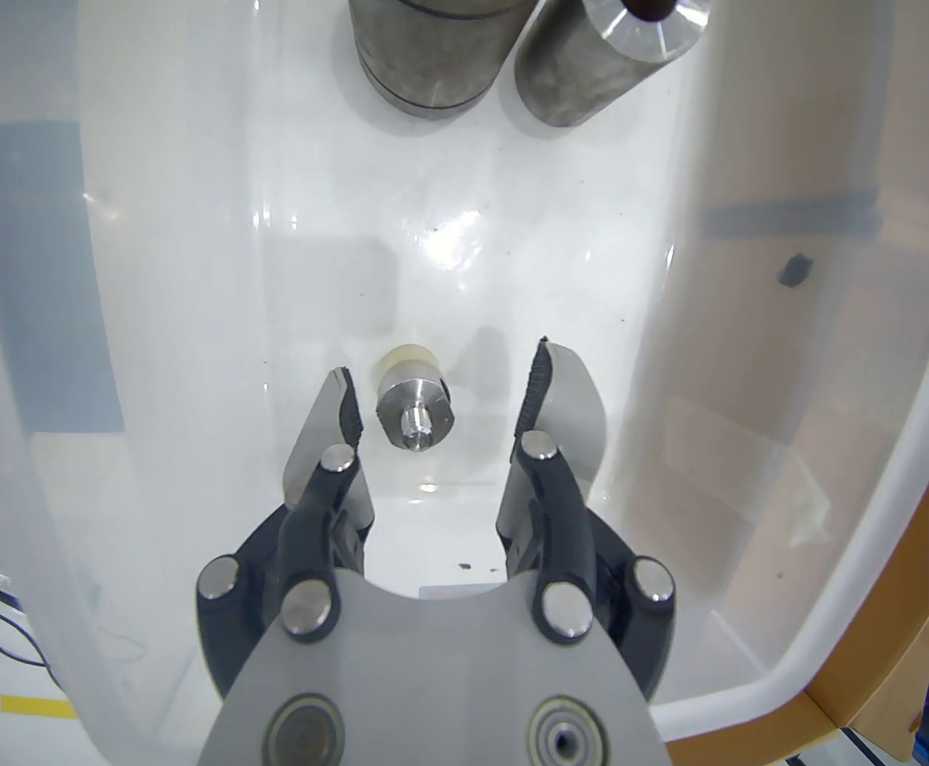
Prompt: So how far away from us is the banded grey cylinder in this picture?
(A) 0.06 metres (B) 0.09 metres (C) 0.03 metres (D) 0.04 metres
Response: (B) 0.09 metres

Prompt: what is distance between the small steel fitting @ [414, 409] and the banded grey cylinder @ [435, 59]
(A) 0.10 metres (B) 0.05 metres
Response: (A) 0.10 metres

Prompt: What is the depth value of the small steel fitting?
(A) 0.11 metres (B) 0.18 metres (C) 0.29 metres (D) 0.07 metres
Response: (A) 0.11 metres

